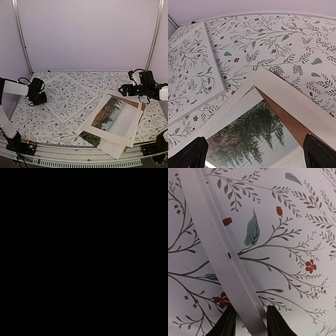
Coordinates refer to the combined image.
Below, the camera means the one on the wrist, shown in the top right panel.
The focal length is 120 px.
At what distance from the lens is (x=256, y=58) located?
1.042ft

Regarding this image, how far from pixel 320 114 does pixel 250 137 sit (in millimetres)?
150

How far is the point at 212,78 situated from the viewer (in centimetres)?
33.2

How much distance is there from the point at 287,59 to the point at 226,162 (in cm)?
28.5

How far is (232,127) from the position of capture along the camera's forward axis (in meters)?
0.249

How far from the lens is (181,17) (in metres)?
0.594

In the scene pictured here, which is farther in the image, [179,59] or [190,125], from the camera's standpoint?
[179,59]

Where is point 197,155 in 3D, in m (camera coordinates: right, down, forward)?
(-0.045, 0.059, 0.080)

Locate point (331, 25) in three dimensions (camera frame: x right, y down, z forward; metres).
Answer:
(0.258, -0.189, 0.295)

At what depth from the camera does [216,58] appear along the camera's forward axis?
0.368 metres

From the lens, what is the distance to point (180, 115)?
1.021 ft

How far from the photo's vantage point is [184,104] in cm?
32.4

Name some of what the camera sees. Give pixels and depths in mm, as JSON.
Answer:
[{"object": "board", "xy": [291, 119], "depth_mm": 223}]

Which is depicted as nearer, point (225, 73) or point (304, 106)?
point (304, 106)

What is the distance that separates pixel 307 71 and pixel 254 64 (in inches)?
5.29

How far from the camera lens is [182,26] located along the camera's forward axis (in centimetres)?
63.2

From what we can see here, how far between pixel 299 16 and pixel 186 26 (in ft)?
2.051

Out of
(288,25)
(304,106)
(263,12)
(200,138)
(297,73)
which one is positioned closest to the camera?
(200,138)
